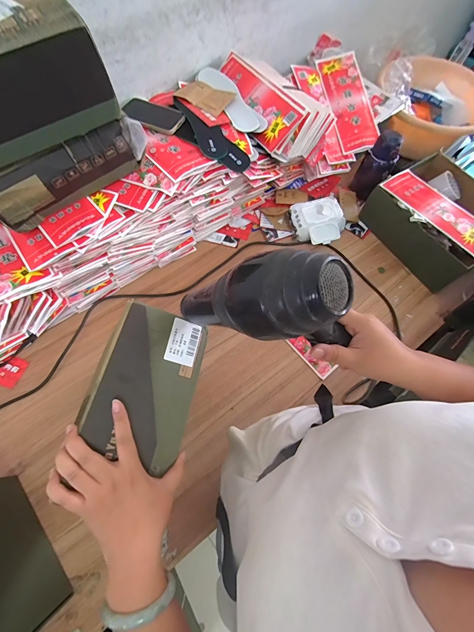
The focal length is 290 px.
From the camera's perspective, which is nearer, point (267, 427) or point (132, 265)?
point (267, 427)

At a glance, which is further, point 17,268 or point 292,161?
point 292,161

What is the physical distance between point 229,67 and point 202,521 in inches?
44.20

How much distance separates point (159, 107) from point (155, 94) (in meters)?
0.064

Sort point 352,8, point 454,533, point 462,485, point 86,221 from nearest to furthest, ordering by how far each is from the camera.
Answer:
point 454,533, point 462,485, point 86,221, point 352,8

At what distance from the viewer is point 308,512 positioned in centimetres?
22.4

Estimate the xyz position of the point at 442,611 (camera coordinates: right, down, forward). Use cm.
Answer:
(10.9, 15.7, 15.3)

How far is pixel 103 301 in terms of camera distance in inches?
30.09

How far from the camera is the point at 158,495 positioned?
0.328 meters

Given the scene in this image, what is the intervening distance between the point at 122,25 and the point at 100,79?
0.295 metres

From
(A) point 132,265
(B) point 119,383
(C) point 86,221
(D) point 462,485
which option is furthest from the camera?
(A) point 132,265

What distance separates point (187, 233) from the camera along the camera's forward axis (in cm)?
80.0

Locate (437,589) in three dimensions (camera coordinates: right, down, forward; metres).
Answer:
(0.112, 0.153, 0.161)

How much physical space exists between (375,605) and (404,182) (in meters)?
0.901

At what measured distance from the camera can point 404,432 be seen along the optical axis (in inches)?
9.65

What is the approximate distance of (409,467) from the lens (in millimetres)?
221

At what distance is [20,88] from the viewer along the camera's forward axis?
0.409m

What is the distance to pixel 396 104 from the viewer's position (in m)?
0.931

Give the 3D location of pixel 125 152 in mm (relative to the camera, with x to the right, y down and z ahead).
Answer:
(-227, -331, 583)

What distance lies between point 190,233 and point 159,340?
1.559 feet

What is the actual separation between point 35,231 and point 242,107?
574mm

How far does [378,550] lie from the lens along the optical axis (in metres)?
0.182

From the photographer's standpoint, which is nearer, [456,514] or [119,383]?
[456,514]
